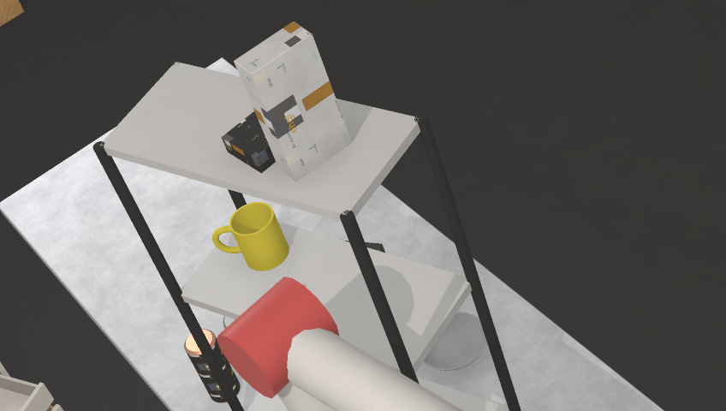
please estimate depth for the mug
Options: 2.2m | 9.8m | 6.0m | 3.6m
2.2m
check: width of the box at pixel column 294, row 100 < 0.2m?
Options: Yes | No
Yes
Quick one: depth of the bowl?
Options: 1.3m | 4.6m | 0.7m | 2.5m
2.5m
What's the distance from my viewpoint to the box at pixel column 294, row 100?
Options: 1.8m | 1.1m | 0.6m | 3.1m
1.8m
